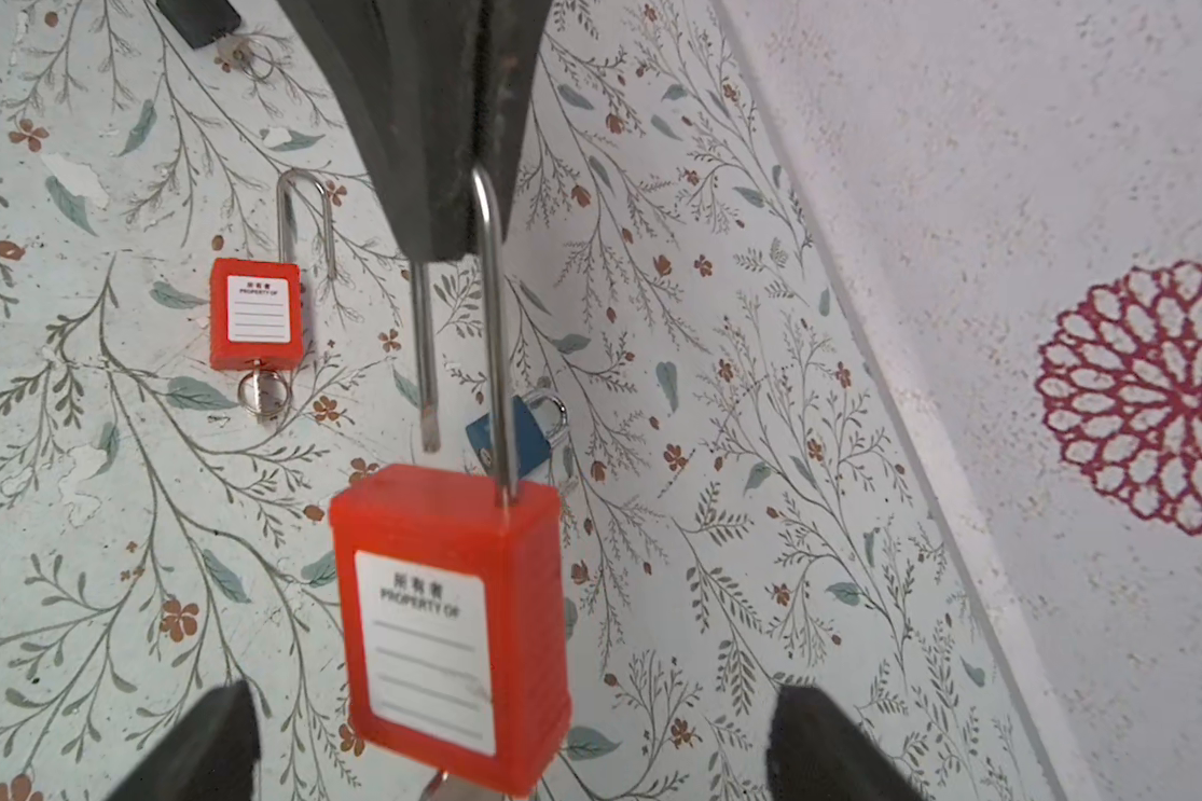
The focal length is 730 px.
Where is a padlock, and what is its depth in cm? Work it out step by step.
Pixel: (256, 291)
Endpoints: (213, 268), (301, 301)
Size in the image = sqrt((301 - 213)**2 + (301 - 268)**2) = 94 px
Real size ~ 4.2 cm
Distance from the camera = focal length * real size / size in the image = 730 * 4.2 / 94 = 32.6 cm
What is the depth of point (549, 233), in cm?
46.5
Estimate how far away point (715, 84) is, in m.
0.61
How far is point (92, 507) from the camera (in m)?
0.29
